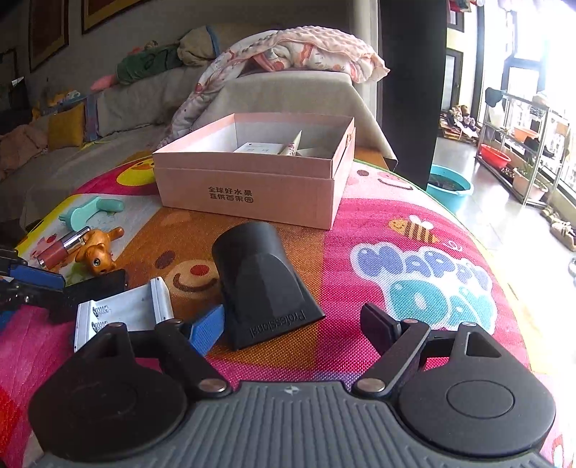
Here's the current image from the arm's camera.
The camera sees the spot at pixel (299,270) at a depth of 205 mm.
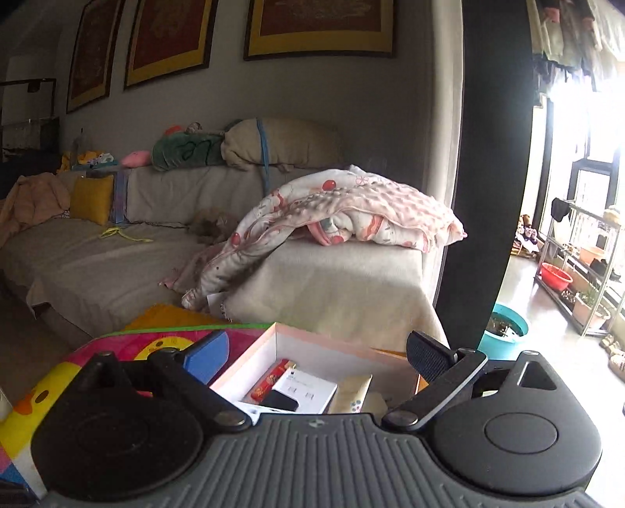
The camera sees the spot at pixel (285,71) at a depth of 1076 mm.
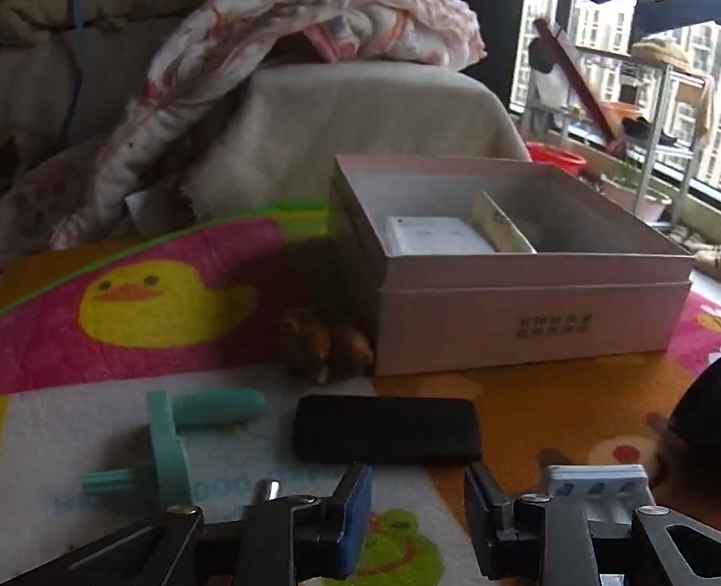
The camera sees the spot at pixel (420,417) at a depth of 245 mm.
